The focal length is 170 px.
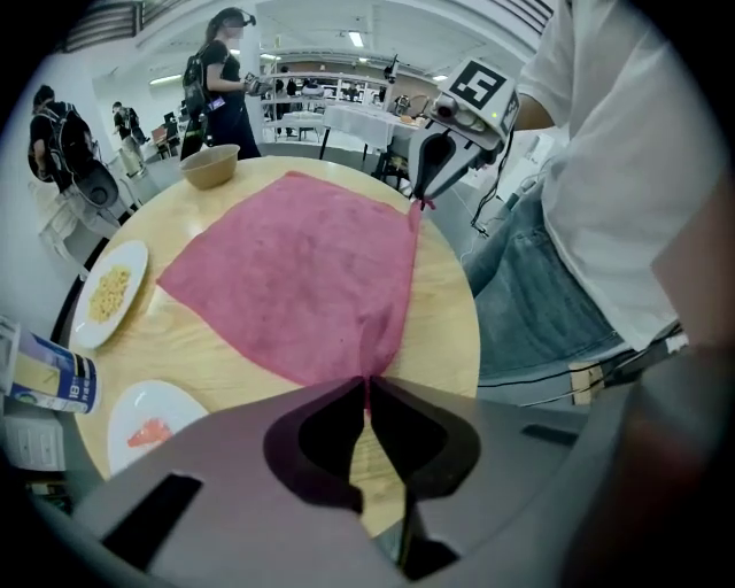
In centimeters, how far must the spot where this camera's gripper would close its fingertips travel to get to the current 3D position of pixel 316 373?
5.1

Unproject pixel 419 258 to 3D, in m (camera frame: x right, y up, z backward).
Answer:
(0.070, 0.045, -0.220)

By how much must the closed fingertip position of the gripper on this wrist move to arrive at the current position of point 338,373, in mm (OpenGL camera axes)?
(-32, -14, -25)

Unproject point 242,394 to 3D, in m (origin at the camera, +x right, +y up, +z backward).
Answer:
(-0.093, -0.077, -0.103)

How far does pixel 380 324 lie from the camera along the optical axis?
16.0 centimetres

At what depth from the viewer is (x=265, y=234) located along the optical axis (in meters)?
0.18

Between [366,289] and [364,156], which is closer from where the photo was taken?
[366,289]

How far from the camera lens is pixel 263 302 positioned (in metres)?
0.14

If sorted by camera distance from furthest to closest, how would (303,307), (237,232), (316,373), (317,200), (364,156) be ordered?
1. (364,156)
2. (317,200)
3. (237,232)
4. (303,307)
5. (316,373)

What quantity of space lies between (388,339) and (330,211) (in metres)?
0.19

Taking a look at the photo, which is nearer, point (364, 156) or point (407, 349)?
point (407, 349)

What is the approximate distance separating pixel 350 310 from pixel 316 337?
40 millimetres

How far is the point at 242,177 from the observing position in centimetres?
24.0

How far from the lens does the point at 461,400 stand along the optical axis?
0.07 m

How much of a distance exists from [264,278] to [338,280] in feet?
0.24

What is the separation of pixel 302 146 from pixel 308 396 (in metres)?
3.41

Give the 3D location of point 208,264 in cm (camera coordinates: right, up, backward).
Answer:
(-17.1, 3.1, -14.7)

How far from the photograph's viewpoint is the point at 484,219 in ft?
6.93

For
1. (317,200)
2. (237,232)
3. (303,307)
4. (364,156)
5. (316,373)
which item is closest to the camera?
(316,373)

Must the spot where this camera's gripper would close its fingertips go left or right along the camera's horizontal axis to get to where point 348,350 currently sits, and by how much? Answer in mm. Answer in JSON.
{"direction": "left", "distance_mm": 24}

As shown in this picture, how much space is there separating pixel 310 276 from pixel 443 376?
0.16m

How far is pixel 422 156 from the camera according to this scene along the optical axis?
199 mm

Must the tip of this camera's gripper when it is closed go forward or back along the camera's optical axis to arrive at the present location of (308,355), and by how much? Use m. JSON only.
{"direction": "forward", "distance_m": 0.021}

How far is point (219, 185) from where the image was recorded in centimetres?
21.9

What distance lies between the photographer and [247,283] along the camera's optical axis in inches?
5.84

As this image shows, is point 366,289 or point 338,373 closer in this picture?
point 338,373

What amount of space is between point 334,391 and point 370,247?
0.17 meters
